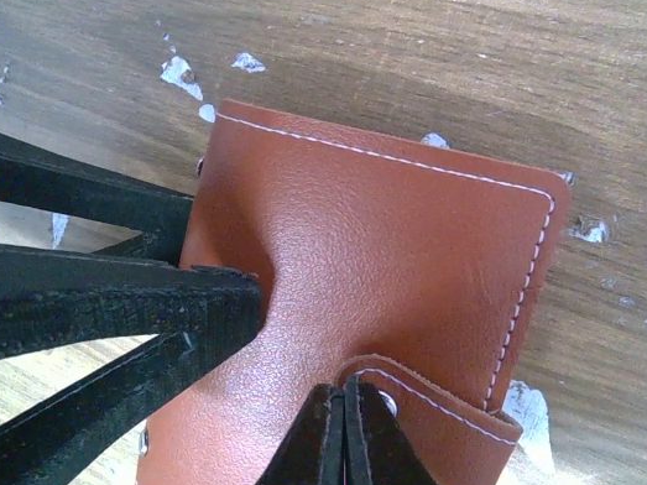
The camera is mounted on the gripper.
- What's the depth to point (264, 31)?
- It's 11.4cm away.
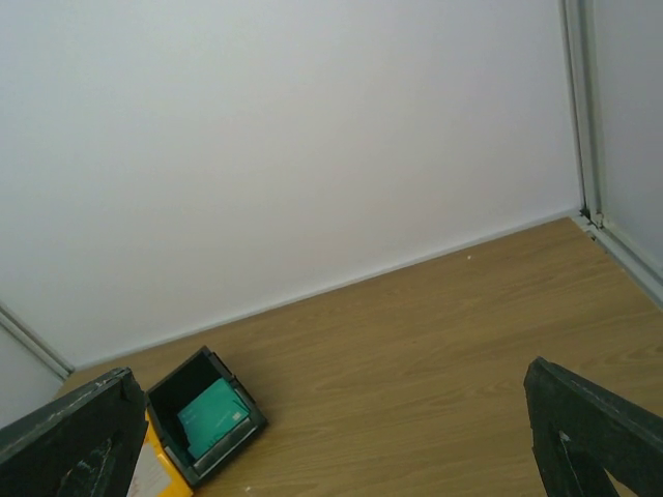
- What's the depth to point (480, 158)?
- It's 66.4cm away.
